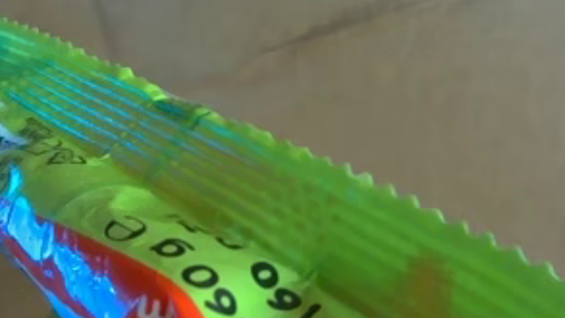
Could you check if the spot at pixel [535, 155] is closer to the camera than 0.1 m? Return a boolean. false
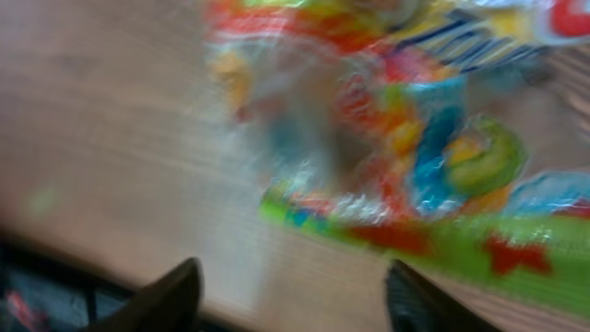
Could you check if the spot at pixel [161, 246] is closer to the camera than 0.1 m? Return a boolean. false
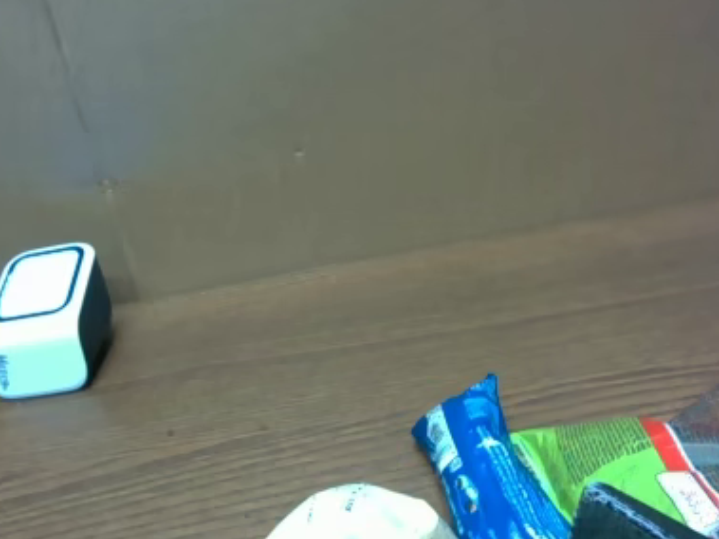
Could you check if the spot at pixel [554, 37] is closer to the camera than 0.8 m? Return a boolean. true
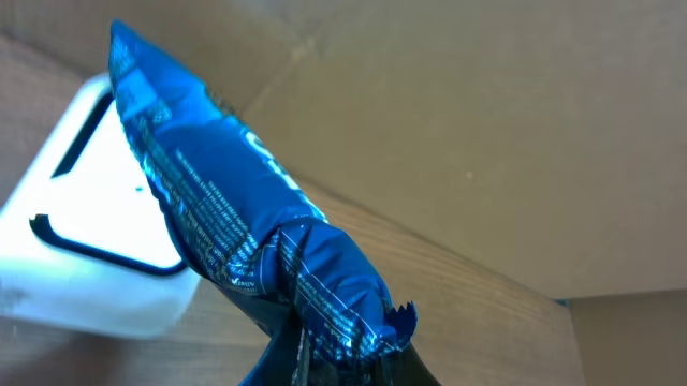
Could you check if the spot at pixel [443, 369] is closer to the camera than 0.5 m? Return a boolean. true
